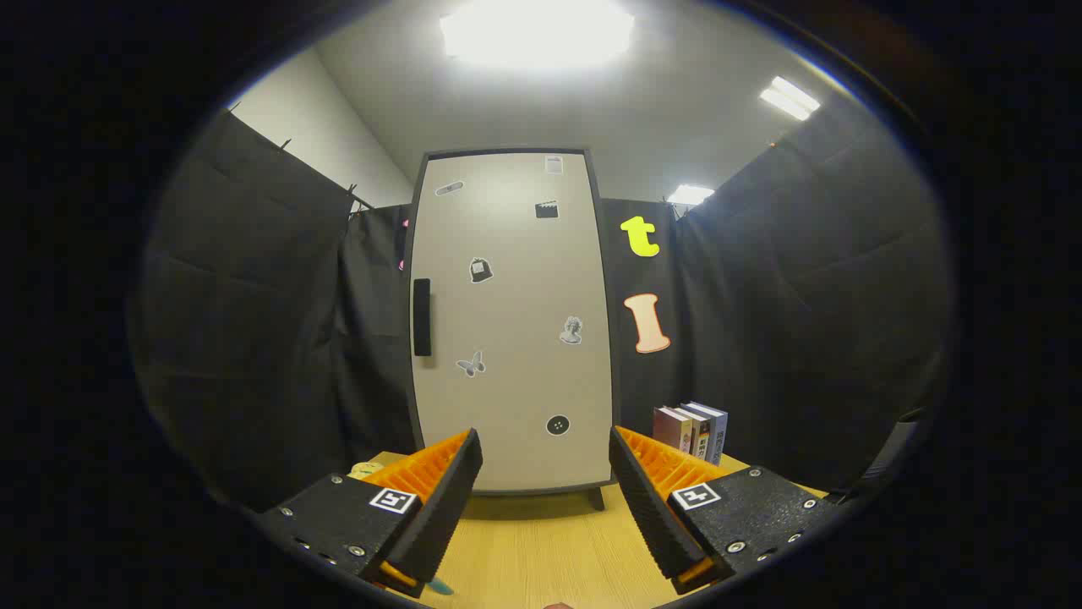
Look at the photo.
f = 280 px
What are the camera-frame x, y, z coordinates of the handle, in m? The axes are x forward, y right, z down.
(0.430, -0.212, 0.004)
